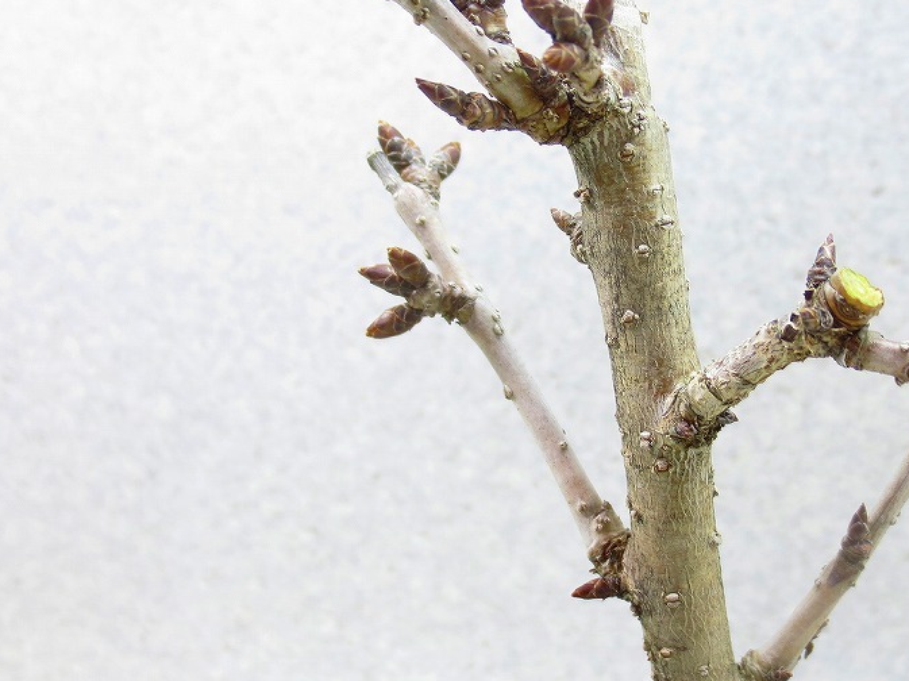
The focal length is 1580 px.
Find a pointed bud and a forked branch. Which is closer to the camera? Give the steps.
Pointed bud: pixel (468, 107), depth: about 13.8 cm
Forked branch: pixel (478, 329), depth: about 17.4 cm
Comparison: 13.8 < 17.4
Closer: pointed bud
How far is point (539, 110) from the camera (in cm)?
14.2
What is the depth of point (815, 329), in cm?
13.6
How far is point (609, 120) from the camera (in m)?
0.147
